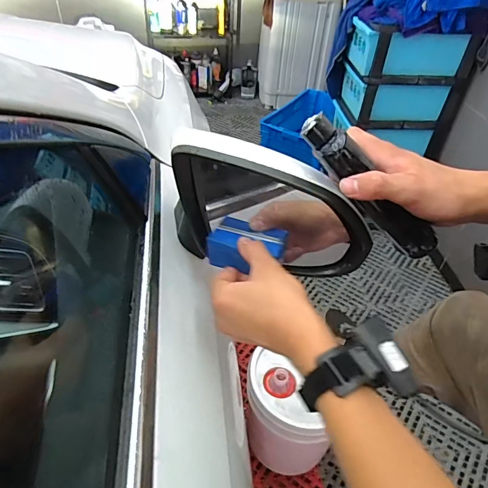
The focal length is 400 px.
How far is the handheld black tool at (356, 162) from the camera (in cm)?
36.7
